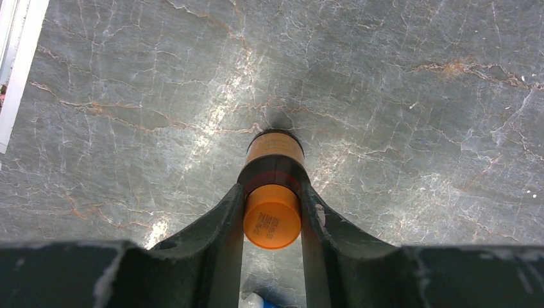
A grasp on the orange cap at (272, 224) requires a jaw opening of about 19 mm.
Measured from the camera, the orange cap at (272, 224) is 126 mm away.
Straight-line distance, the orange cap at (272, 224) to the bottle at (272, 176): 33 mm.
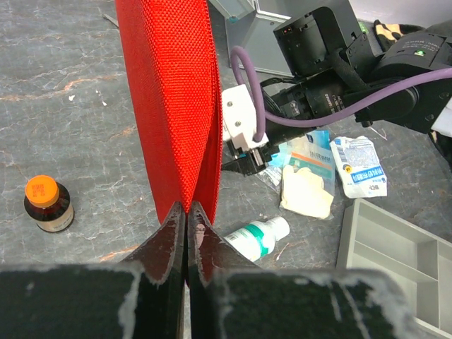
Measured from the camera, the orange cap at (42, 191) is 289 mm away.
